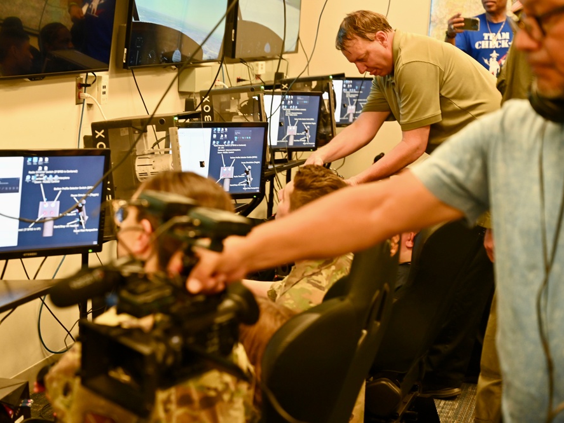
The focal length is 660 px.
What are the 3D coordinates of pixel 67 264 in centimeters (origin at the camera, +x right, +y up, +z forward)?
(-111, -28, 341)

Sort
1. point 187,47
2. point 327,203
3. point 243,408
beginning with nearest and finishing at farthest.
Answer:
point 327,203 → point 243,408 → point 187,47

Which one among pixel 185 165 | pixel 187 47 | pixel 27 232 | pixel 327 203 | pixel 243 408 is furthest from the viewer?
pixel 187 47

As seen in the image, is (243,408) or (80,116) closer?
(243,408)

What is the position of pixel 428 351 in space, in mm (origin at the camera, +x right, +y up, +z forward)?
(588, -562, 2674)

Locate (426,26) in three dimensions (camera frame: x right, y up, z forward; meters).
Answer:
(1.30, 1.67, 6.00)

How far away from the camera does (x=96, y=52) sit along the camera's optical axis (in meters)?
3.32

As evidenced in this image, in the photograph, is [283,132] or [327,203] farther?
[283,132]

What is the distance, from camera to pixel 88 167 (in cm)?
248

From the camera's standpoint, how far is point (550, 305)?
103 cm

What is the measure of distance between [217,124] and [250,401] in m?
2.15

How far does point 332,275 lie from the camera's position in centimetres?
198

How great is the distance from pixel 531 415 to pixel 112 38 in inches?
124

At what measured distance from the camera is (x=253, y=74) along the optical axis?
18.1ft

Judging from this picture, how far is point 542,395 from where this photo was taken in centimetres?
104

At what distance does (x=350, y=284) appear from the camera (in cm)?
136

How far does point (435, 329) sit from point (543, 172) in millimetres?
1482

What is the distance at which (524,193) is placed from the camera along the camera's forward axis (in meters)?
1.06

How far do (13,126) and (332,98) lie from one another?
2.66 m

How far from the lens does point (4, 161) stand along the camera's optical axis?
2.30 m

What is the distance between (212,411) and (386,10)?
5356mm

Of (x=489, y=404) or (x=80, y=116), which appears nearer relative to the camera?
(x=489, y=404)

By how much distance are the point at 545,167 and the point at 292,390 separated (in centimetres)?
61
